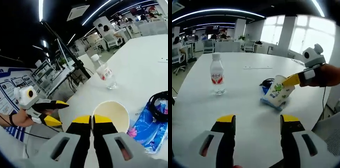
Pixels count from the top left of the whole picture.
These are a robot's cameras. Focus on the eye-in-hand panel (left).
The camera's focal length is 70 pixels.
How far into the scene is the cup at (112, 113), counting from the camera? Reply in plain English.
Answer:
The camera is separated from the cup at (112, 113) by 11.4cm.
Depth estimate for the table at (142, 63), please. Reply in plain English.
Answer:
From the viewpoint of this photo, the table at (142, 63) is 30.1cm away.
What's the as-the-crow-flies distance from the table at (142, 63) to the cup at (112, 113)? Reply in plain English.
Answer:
Straight-line distance, the table at (142, 63) to the cup at (112, 113): 37.0cm.
